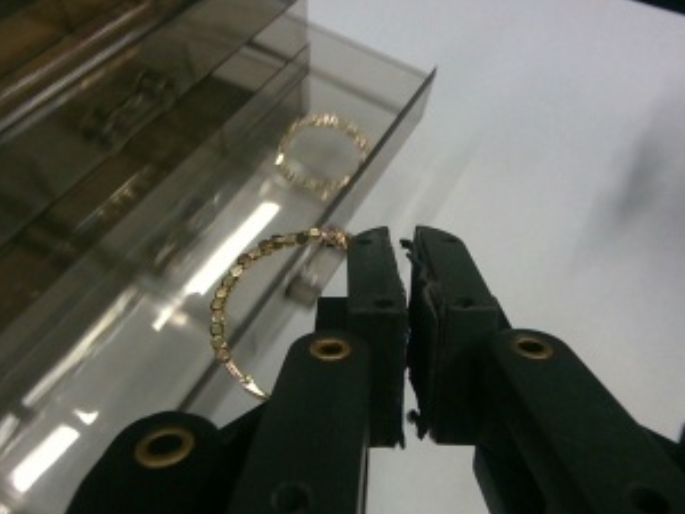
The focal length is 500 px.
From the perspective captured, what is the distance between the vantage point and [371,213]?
0.261 meters

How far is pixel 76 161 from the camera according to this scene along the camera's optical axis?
0.163 m

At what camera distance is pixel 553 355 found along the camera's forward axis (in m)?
0.071

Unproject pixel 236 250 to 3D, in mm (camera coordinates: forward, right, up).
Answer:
(243, -52, 3)

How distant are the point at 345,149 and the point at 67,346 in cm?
17.1

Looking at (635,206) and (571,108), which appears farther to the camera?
(571,108)

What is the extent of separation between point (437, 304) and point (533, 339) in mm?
16

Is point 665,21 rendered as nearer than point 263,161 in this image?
No

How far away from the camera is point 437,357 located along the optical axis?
0.080 meters

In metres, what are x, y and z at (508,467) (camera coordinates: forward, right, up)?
(0.070, 0.024, -0.030)

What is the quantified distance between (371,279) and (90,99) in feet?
0.402

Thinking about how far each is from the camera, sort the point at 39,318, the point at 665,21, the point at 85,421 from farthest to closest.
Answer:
the point at 665,21 → the point at 85,421 → the point at 39,318

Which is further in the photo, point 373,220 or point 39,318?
point 373,220

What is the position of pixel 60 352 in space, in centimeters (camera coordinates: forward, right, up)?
(19.4, -10.9, -3.7)

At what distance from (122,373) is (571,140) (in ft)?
0.904

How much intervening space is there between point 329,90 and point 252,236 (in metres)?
0.089

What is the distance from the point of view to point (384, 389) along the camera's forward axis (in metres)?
0.081

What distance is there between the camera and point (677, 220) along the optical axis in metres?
0.266

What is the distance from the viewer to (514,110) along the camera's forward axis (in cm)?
31.1

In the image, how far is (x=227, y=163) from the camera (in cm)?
23.7

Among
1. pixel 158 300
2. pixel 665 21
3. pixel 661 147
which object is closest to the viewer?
pixel 158 300

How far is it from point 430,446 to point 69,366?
0.150 metres

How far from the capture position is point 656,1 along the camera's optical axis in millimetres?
406
